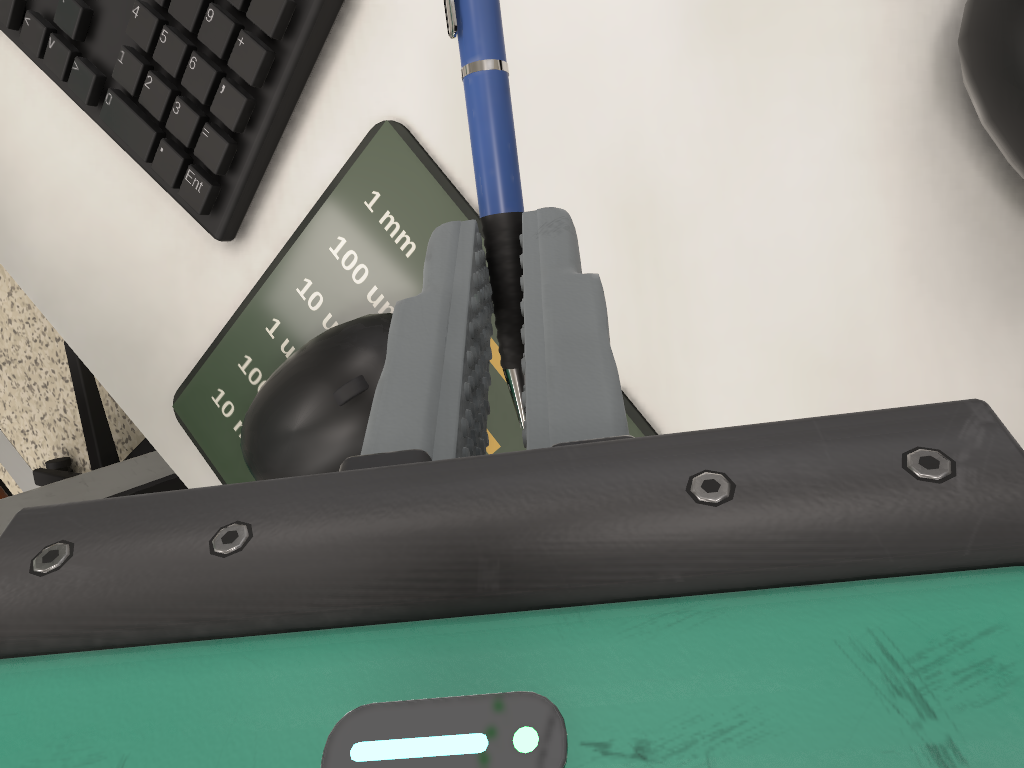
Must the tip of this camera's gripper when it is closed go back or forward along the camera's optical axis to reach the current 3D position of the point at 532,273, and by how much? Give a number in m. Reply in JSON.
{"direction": "back", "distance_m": 0.027}

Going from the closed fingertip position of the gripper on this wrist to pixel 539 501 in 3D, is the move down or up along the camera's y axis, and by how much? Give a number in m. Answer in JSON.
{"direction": "down", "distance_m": 0.041}

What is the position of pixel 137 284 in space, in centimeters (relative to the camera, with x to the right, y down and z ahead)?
(-18.7, -5.0, 36.3)

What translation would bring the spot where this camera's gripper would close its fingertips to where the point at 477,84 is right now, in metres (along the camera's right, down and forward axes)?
(-0.006, -0.035, -0.008)

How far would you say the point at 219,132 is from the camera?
11.71 inches

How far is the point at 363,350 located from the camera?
272 millimetres

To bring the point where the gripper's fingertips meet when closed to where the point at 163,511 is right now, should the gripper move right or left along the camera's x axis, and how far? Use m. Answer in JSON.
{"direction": "left", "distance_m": 0.038}

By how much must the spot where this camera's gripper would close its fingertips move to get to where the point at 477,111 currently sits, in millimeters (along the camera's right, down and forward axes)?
(-6, -29, -7)

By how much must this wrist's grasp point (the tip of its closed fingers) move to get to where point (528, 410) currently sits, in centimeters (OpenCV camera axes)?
(0.4, 3.3, -5.7)

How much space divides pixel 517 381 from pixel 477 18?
3.05 inches

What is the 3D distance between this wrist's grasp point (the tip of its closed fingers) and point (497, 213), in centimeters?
1.0

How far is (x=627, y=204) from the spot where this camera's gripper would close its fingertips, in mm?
99

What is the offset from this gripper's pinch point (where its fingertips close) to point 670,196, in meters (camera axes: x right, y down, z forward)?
(0.054, -0.033, 0.078)

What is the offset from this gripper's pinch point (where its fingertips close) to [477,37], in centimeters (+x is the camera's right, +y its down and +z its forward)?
(-0.6, -4.4, -0.9)

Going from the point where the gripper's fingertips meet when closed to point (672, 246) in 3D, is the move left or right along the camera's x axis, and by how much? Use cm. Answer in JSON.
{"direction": "right", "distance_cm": 5.5}

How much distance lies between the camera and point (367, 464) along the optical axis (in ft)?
0.316

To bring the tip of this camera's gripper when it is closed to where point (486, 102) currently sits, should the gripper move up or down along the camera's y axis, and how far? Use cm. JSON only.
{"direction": "up", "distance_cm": 3.1}

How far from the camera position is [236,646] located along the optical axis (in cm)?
6.7
